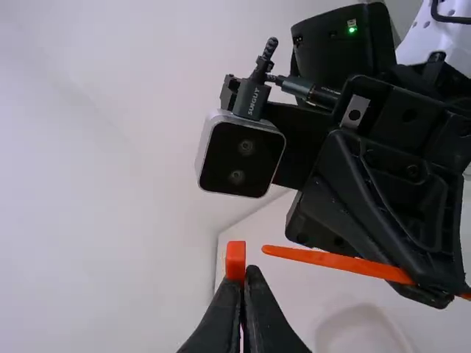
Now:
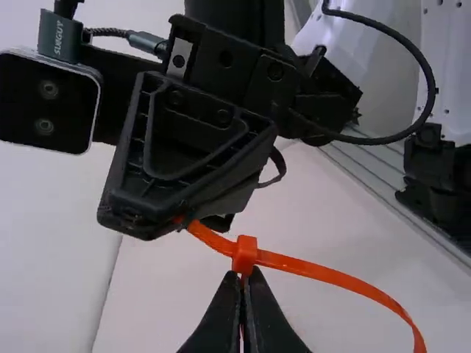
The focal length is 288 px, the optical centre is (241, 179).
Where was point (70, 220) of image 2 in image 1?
[175, 234]
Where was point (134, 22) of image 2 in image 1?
[210, 52]
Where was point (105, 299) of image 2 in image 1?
hidden
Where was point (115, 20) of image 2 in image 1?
[194, 54]
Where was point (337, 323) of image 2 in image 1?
[456, 326]
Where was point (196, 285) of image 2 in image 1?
[296, 288]
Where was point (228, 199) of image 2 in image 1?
moved
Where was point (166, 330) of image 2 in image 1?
hidden
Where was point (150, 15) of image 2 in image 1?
[224, 43]
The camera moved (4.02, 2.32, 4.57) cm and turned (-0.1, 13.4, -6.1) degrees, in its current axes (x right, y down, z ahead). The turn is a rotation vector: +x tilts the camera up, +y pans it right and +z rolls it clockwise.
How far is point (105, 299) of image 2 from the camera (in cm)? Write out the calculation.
Match in image 1: hidden, so can't triangulate
Estimated depth: about 71.0 cm
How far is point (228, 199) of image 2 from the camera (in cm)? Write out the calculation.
Match in image 1: it moved, so can't triangulate
Estimated depth: about 12.2 cm
